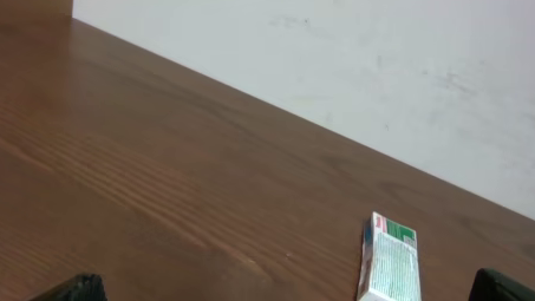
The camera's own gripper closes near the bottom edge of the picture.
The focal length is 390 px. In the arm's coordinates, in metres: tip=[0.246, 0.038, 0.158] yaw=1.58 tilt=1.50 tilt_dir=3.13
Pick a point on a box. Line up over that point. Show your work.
Box: at (390, 282)
Where the gripper would land: below the picture
Error right in the picture ~ 0.148 m
Error up in the picture ~ 0.162 m
Picture right, in the arm's axes = (cos(yaw), sin(yaw)) = (cos(1.58), sin(1.58)) = (-0.009, 1.000)
Picture up, in the arm's axes = (-sin(yaw), cos(yaw)) = (-1.000, -0.009)
Move = error right * picture right + error up * picture up = 0.148 * (-0.009, 1.000) + 0.162 * (-1.000, -0.009) = (-0.163, 0.147) m
New position = tip + move = (0.246, 0.038) + (-0.163, 0.147) = (0.083, 0.185) m
Length of the move = sqrt((-0.163)**2 + 0.147**2) = 0.219 m
Already lined up (within 0.02 m)? 0.219 >= 0.02, so no
